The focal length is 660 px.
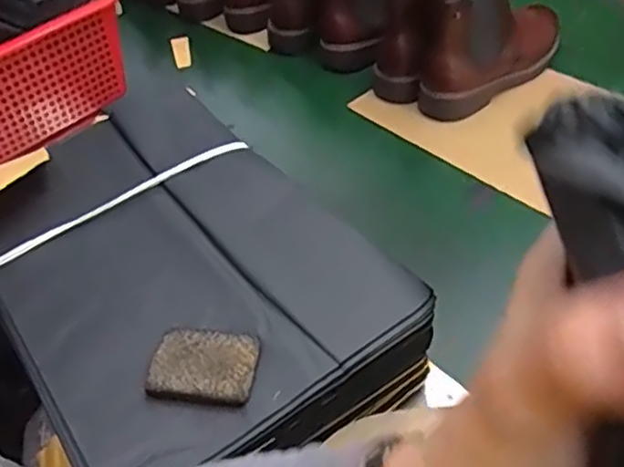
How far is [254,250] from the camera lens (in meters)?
0.582

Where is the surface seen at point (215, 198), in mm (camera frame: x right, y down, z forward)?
(-85, -31, 583)

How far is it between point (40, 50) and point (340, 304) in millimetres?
462

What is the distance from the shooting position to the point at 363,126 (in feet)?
2.950

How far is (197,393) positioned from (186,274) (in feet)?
0.353

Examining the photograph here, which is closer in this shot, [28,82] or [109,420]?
[109,420]

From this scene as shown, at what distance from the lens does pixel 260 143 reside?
0.933 meters

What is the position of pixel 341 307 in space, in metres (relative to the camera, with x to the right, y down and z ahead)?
(0.026, 0.066, 0.589)

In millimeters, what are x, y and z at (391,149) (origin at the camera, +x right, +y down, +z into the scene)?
(109, -115, 903)

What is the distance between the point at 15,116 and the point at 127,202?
31.8 centimetres

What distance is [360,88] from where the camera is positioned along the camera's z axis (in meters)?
0.915

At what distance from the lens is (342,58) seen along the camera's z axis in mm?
926

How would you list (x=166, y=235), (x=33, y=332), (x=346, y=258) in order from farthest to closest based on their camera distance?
(x=346, y=258)
(x=166, y=235)
(x=33, y=332)

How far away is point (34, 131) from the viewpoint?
82.0cm

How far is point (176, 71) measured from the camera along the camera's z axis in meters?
1.004

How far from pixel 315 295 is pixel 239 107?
0.462 m

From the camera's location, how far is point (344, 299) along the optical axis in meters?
0.587

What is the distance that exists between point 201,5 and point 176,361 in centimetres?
78.7

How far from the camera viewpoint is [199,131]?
608 millimetres

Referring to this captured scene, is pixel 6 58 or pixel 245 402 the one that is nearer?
pixel 245 402

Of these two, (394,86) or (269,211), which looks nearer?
(269,211)

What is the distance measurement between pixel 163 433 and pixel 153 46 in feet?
2.560

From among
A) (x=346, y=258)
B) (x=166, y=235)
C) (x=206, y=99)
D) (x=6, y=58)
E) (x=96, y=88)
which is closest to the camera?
(x=166, y=235)
